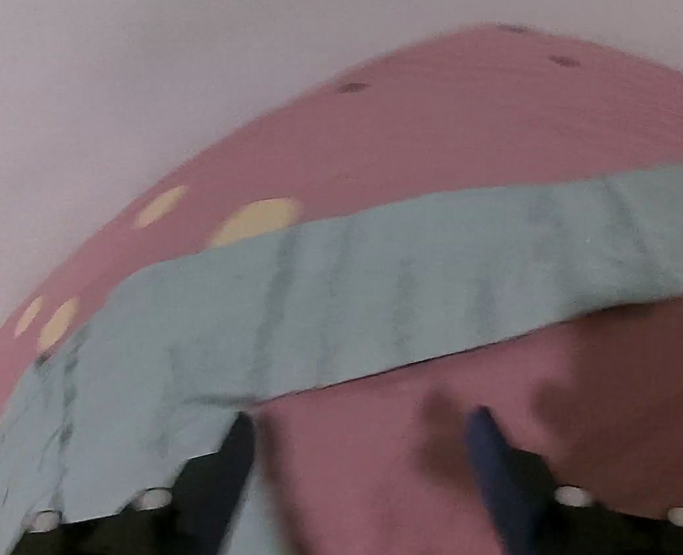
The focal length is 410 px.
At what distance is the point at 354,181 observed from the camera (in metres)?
0.469

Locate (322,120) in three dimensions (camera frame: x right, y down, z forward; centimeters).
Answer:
(-3.5, -27.4, 66.9)

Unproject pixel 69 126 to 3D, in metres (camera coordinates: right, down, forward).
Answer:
(-0.583, -0.338, 0.683)

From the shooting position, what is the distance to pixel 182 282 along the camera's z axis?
0.460 m

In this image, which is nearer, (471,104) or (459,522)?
(459,522)

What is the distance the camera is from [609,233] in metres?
0.266

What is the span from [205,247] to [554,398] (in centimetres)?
44.0

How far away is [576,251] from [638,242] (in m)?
0.053

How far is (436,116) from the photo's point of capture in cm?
52.6

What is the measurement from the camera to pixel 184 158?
0.804 meters

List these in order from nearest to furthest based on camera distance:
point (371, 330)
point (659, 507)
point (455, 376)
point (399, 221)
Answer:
point (659, 507) < point (455, 376) < point (371, 330) < point (399, 221)

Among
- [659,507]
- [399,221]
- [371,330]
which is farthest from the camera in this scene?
[399,221]

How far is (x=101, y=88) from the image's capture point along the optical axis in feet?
2.195

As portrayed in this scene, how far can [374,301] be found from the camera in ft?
1.036

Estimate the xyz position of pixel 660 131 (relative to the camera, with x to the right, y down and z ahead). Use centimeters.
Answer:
(35.3, -17.8, 33.0)

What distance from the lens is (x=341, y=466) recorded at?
22.9cm

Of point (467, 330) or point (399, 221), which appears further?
point (399, 221)

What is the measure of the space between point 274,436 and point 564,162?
0.364m

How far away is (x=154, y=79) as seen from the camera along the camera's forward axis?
2.293 feet

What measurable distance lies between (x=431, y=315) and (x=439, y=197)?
14.8cm

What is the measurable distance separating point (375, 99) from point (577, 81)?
339 millimetres

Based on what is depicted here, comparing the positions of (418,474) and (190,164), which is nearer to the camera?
(418,474)

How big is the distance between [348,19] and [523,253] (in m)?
0.713
